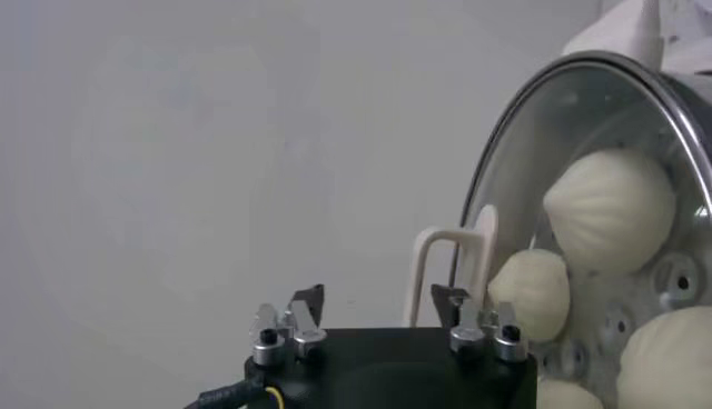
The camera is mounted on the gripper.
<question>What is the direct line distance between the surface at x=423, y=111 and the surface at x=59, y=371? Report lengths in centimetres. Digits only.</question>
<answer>71.2</answer>
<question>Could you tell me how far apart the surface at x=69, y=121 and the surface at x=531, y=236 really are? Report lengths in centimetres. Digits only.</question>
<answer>68.2</answer>
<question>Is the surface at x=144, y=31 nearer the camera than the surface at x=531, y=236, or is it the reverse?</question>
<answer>surface at x=531, y=236</answer>
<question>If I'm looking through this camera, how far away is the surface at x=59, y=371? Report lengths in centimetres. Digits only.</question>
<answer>58.4</answer>
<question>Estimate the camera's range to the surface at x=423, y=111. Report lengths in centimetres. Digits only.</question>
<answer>55.5</answer>
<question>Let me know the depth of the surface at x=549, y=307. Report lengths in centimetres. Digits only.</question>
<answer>27.6</answer>
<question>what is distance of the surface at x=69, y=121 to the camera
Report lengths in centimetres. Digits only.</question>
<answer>57.4</answer>
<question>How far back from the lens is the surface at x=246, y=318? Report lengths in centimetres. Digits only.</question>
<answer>57.2</answer>
